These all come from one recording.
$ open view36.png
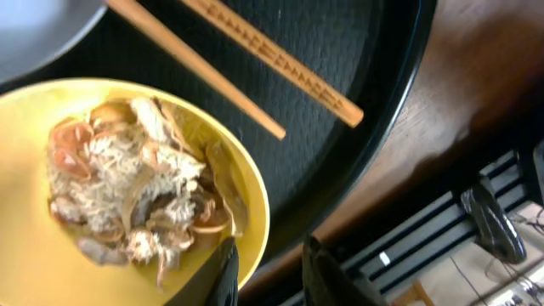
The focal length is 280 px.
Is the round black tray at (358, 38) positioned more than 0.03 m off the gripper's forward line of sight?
Yep.

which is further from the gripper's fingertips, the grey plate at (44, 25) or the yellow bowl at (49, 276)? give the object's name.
The grey plate.

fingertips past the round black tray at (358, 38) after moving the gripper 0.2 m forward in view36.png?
Yep.

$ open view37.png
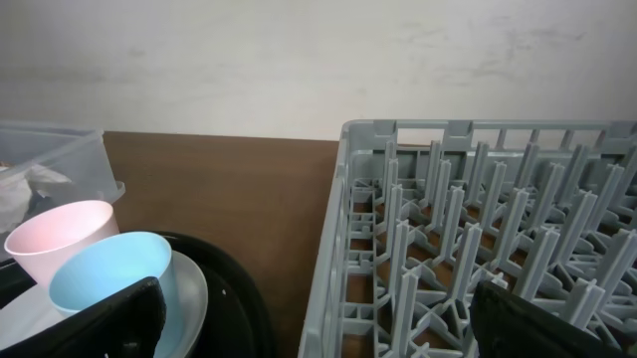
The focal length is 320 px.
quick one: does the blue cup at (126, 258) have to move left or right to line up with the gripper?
Right.

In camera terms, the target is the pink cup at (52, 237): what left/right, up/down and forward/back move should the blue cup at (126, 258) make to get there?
0.082 m to the left, then 0.012 m up, then 0.027 m forward.

